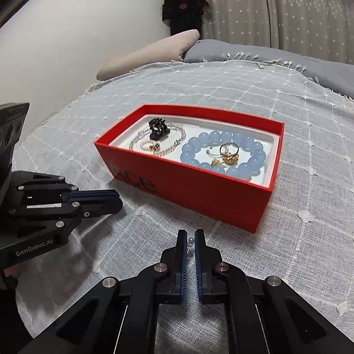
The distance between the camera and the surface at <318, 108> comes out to 256 millimeters.
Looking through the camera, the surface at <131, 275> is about 118 millimeters away.
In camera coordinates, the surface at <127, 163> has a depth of 155 millimeters.
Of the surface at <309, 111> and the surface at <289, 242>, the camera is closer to the surface at <289, 242>.
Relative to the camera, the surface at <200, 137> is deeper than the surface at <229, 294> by 102 millimeters.
